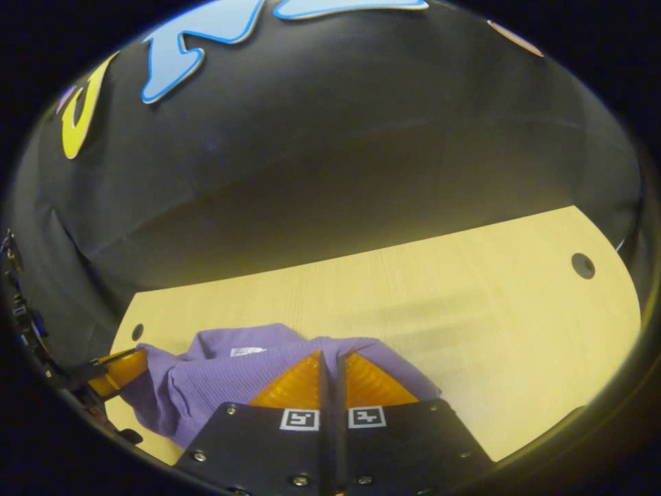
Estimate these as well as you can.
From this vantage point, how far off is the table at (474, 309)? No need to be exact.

Roughly 216 millimetres

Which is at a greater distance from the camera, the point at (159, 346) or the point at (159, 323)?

The point at (159, 323)

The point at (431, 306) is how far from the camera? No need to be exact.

Roughly 242 millimetres

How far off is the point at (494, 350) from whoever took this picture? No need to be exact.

Roughly 166 millimetres

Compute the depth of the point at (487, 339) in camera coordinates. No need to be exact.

Roughly 181 millimetres

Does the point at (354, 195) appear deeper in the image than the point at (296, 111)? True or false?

True

